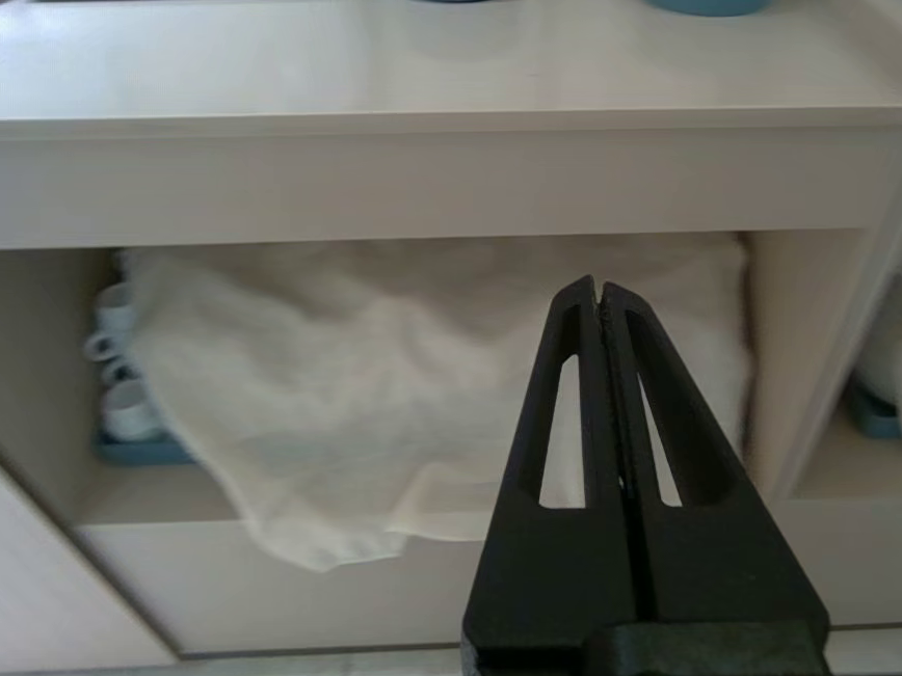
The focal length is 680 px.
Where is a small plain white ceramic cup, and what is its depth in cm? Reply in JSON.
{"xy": [130, 421], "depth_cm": 78.7}
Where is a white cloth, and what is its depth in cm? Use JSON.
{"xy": [334, 353], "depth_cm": 73.7}
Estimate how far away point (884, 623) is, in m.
1.058
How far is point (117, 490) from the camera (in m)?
0.794
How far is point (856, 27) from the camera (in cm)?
54.0
